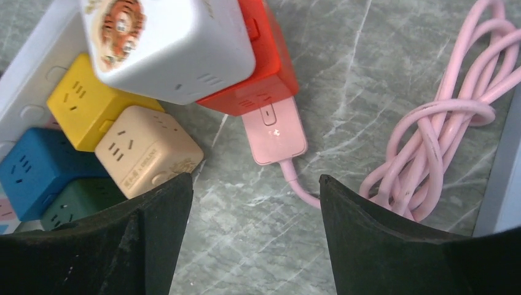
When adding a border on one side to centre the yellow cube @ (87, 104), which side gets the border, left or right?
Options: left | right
left
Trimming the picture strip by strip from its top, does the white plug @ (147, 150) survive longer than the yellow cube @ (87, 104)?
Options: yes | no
yes
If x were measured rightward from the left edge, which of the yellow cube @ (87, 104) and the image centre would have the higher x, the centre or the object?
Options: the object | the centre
the centre
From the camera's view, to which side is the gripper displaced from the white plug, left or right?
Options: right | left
right
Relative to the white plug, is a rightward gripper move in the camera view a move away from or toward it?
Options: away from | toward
away from
